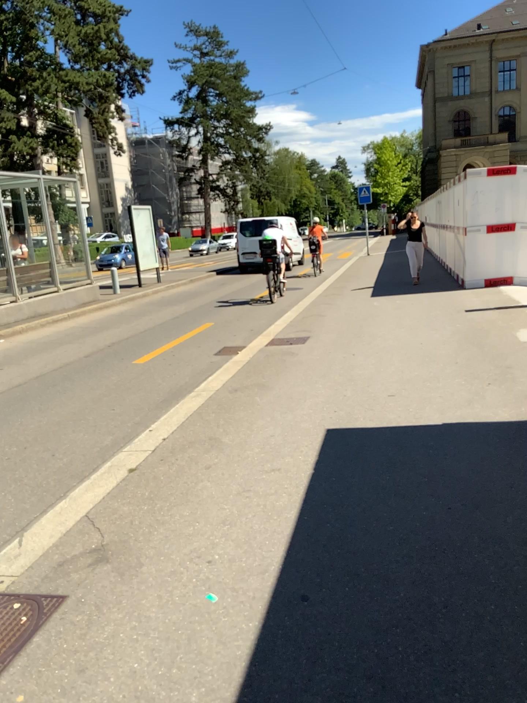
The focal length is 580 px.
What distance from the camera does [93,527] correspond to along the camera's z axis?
9.85ft

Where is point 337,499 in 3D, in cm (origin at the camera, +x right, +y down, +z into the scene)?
(38, 78, 303)

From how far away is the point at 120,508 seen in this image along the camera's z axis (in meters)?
3.18

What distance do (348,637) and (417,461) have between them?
1.55 meters

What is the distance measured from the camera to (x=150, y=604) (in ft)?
7.59

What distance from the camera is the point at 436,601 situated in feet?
7.13

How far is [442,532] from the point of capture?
8.63 feet

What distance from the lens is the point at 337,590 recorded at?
2.29m

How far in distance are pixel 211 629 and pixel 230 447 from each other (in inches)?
71.4

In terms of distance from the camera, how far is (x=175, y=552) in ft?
8.79

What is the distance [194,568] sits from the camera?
8.32ft

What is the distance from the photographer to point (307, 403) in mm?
4730

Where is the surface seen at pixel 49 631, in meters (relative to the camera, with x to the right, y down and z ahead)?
(-0.81, 1.07, 2.19)

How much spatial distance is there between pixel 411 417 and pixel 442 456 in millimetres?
759

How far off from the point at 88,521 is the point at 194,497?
576 millimetres

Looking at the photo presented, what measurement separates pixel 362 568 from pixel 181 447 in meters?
1.87

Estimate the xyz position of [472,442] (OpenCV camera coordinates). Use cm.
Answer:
(130, 58, 365)
